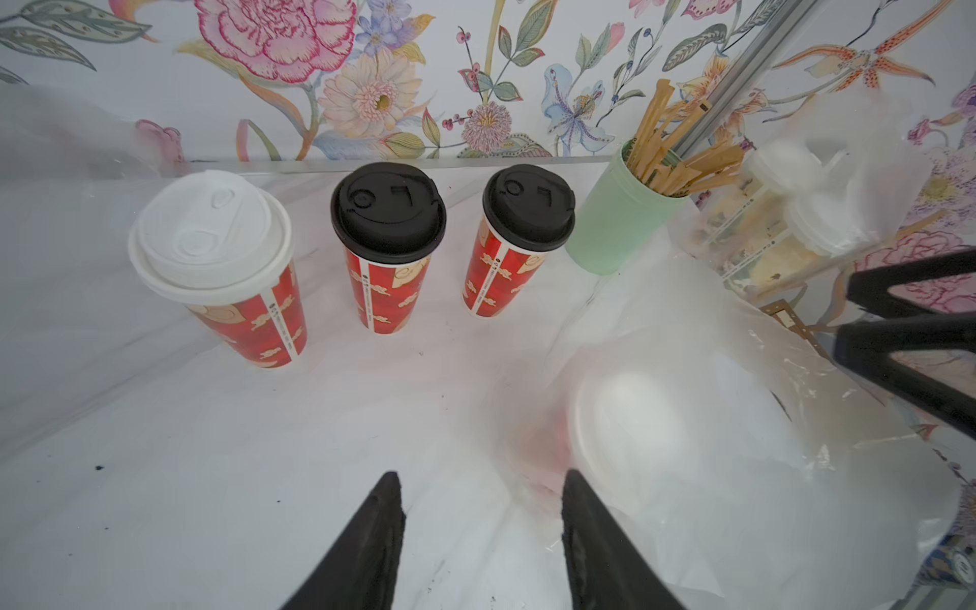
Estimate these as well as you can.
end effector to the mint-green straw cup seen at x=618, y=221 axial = 367 millimetres
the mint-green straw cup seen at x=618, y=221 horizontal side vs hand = right
